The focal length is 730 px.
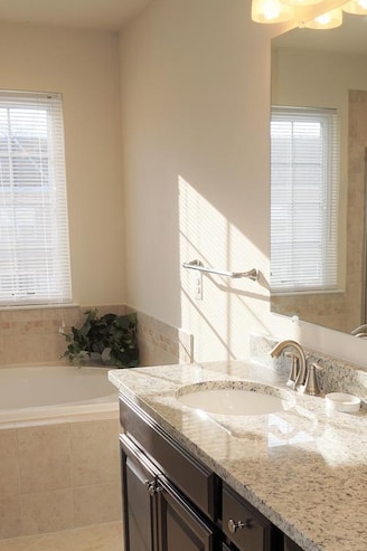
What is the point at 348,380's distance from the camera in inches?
83.9

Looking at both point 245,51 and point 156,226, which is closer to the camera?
point 245,51

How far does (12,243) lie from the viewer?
15.0 feet

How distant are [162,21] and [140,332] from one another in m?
1.72

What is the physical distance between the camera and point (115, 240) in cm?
472

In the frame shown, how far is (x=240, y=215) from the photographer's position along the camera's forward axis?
2.93 m

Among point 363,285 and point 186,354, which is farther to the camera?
point 186,354

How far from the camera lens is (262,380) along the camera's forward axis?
2.41 m

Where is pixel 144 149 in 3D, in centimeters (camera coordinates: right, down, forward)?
(-21, -68, 418)

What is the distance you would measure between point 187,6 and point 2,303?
6.86 feet

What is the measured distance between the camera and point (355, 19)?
2.14m

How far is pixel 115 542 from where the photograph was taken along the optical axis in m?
3.20

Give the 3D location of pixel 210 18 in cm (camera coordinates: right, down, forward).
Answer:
(12, -103, 315)

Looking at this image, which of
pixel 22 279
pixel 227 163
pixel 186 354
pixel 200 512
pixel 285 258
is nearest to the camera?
pixel 200 512

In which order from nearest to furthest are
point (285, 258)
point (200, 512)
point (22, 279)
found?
1. point (200, 512)
2. point (285, 258)
3. point (22, 279)

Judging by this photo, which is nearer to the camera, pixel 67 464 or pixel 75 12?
pixel 67 464

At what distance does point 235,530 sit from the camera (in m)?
1.53

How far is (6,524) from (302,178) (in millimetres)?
2045

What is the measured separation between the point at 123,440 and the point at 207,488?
842 mm

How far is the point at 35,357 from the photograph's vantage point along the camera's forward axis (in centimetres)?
458

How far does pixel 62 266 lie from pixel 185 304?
1.29 meters

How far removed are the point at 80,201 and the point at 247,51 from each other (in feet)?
6.74

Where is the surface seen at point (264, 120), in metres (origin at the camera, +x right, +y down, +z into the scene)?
(0.29, -0.55, 2.70)
